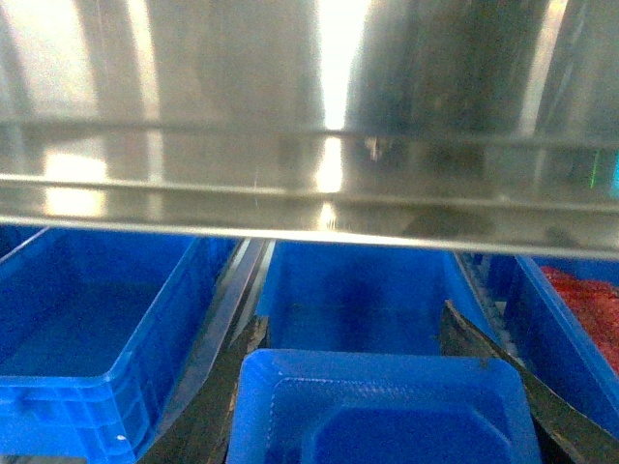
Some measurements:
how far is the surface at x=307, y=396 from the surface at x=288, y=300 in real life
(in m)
roughly 0.720 metres
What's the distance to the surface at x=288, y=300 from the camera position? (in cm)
Roughly 77.3 centimetres.
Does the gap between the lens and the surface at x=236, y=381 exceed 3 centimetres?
yes
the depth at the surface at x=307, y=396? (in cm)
Close to 6.1 centimetres.
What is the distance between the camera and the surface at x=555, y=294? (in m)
I'd say 0.571 metres.
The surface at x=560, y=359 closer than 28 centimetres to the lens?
no
